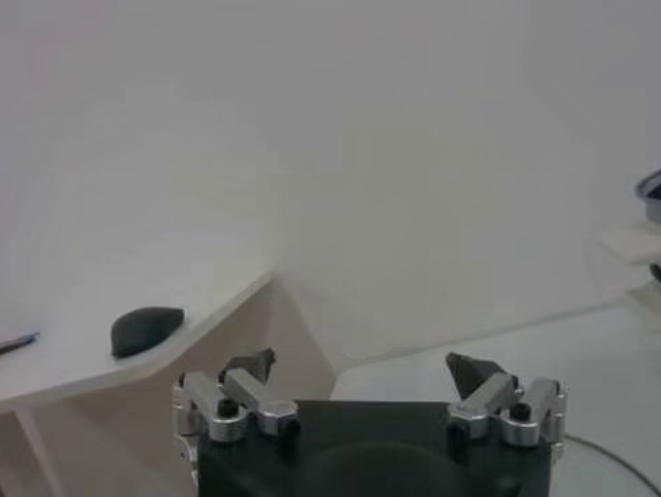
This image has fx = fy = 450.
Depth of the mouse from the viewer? The distance between the lens and the mouse is 491 mm.
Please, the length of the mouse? The estimate for the length of the mouse is 85 mm.
